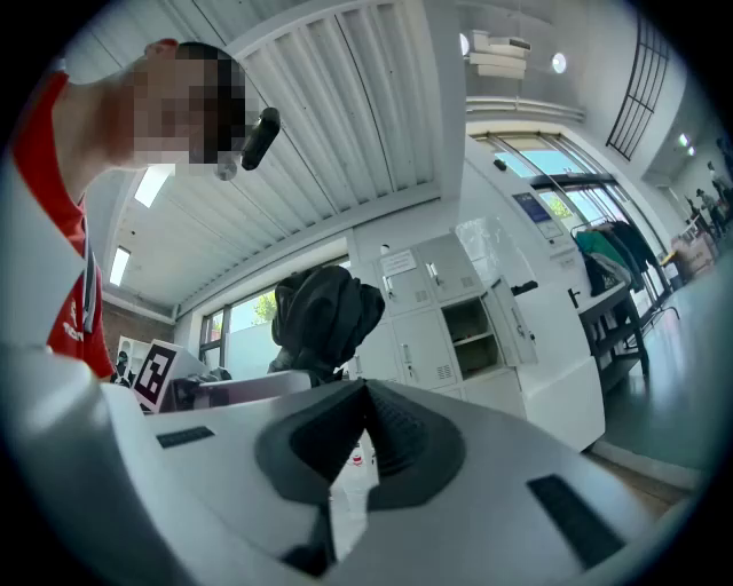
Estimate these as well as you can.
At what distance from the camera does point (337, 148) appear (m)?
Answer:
1.3m
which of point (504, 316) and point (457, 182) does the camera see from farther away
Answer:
point (457, 182)
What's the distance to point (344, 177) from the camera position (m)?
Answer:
1.6m
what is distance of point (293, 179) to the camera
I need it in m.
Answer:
1.5m
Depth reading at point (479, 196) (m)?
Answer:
1.7m
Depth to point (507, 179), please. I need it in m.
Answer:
1.6m
